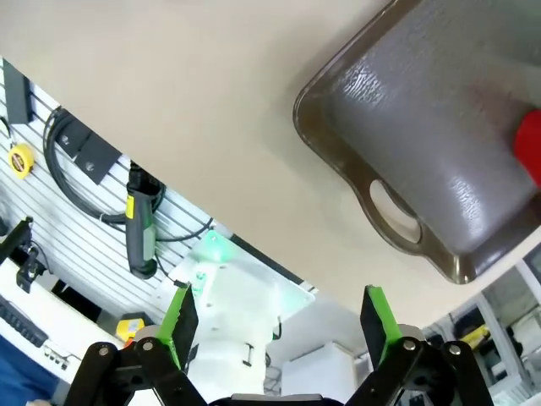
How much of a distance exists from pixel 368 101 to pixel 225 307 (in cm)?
36.1

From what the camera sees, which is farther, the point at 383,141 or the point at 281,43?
the point at 383,141

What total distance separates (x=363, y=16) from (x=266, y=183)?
6.63 inches

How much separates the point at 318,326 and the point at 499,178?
1805 millimetres

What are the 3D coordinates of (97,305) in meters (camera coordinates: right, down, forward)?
(-0.434, 0.239, 0.658)

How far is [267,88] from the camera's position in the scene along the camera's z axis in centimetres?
23.5

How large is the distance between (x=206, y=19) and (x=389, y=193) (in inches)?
8.62

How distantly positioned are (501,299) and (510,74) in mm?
1914

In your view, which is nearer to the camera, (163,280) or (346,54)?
(346,54)

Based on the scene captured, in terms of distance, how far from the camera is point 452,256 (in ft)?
1.02

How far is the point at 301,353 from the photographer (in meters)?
2.08

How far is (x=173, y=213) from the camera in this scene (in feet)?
1.61

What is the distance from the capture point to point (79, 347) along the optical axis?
634 millimetres

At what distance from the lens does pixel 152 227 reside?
466mm

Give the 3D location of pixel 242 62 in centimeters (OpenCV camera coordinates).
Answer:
(-2.3, -11.7, 22.4)

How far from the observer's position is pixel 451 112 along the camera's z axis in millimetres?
226

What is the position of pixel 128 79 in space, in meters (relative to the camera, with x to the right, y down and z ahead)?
(-0.125, -0.115, 0.234)

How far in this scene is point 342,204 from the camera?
0.29 metres

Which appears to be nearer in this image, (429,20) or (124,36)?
(429,20)

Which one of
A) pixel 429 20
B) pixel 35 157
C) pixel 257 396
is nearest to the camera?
pixel 257 396

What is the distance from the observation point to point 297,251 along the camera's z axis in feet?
1.06

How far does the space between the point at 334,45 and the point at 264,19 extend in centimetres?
5.8

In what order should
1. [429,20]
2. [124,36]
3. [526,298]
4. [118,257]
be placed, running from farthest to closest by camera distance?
[526,298] → [118,257] → [124,36] → [429,20]
